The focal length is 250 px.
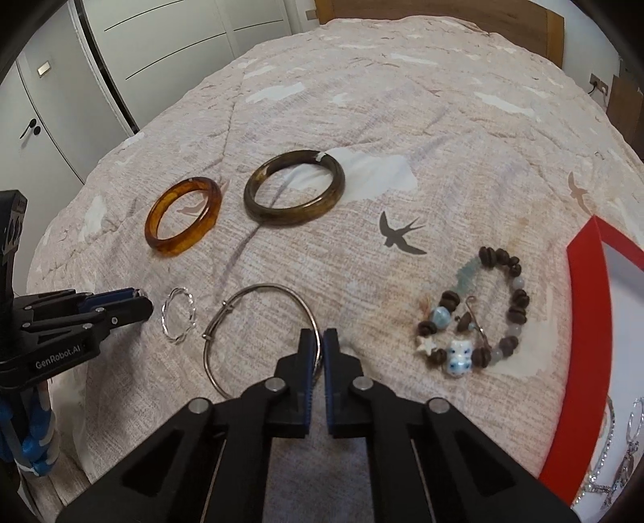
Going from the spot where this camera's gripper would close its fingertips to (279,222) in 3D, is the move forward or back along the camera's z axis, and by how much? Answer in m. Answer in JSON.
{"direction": "forward", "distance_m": 0.028}

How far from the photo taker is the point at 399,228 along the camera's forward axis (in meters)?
0.14

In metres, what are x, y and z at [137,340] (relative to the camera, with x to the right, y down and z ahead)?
(-0.135, 0.052, 0.144)

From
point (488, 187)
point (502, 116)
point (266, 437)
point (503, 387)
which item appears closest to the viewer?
point (266, 437)

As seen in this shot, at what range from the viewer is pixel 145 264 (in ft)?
0.56

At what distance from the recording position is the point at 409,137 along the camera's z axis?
0.19 meters

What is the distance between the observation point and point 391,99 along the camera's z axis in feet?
0.78

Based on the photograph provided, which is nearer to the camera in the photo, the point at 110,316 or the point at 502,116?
the point at 110,316

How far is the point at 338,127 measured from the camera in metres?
0.21

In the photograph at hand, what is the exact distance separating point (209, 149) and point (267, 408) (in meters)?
0.26

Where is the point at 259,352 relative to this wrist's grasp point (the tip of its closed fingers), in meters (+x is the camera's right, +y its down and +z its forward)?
(-0.032, 0.005, -0.008)

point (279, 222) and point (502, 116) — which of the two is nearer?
point (279, 222)

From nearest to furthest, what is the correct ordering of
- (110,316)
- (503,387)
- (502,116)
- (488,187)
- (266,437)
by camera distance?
(266,437) < (503,387) < (110,316) < (488,187) < (502,116)

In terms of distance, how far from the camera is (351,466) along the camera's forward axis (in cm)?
8.3

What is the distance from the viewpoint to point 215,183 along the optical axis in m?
0.18

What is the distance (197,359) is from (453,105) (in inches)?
14.52

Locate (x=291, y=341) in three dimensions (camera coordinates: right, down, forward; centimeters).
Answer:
(-1.4, 3.5, 12.0)

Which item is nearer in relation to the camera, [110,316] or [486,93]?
[110,316]

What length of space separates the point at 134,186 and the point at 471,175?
1.159 feet

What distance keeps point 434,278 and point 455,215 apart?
4.9 cm

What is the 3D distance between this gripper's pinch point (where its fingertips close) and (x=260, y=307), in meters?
0.04

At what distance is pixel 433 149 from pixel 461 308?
138mm

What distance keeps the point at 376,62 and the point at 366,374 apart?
539 mm

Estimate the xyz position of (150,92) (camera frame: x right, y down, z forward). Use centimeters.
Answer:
(-71.4, -76.0, 65.4)

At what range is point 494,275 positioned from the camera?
11.0cm

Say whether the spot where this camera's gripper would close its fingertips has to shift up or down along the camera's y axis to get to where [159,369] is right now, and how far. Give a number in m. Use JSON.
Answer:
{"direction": "down", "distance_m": 0.029}

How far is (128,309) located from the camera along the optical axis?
0.13m
